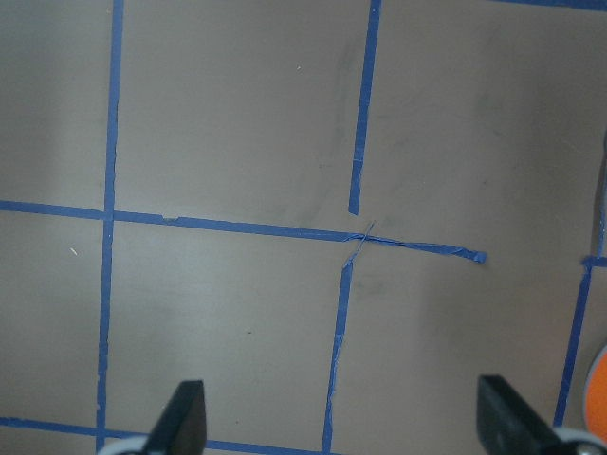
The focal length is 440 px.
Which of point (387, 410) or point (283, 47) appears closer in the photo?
point (283, 47)

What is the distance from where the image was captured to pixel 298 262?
1.442 ft

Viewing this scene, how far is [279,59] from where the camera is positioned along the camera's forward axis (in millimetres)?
414

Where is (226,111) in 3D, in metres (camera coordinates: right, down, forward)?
(-0.075, -0.113, 0.422)

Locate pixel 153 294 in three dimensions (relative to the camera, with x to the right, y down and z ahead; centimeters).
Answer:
(-15.4, 6.7, 44.9)

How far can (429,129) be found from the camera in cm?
41.8

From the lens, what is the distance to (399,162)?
0.423 m

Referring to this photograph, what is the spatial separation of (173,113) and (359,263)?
233 millimetres

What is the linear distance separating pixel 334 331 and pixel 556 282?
0.738ft

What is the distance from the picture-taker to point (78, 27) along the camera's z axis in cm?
41.6

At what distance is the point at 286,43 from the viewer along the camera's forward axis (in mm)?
412

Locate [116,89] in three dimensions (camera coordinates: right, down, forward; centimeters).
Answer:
(-18.1, -13.4, 42.2)

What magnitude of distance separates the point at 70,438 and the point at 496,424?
49.2 centimetres

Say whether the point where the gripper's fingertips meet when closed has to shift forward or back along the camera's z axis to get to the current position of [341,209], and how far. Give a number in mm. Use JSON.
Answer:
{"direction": "forward", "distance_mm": 271}

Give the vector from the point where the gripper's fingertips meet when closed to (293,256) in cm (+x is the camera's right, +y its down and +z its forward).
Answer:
(-2.3, -3.0, 27.8)

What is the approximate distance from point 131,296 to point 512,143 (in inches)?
15.94

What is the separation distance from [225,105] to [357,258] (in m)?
0.196

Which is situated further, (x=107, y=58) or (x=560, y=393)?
(x=560, y=393)

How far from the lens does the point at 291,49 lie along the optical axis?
41.2 cm

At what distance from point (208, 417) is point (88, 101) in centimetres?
34.2

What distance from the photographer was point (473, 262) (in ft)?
1.425

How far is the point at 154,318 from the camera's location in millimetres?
452

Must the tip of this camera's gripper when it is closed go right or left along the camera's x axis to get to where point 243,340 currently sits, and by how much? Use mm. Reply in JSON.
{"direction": "left", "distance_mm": 75}

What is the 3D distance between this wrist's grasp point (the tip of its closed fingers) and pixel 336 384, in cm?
31.3

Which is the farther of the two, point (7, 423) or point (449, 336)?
point (7, 423)
